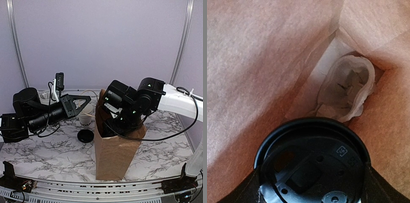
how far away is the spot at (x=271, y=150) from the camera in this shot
It's roughly 86 mm from the lens.
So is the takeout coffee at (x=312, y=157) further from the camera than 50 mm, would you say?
Yes.
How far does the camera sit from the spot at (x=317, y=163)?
81 mm, roughly.
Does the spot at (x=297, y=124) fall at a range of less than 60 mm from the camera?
No.
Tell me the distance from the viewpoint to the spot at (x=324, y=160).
Roughly 81 mm.
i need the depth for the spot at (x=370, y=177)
Roughly 72 mm.
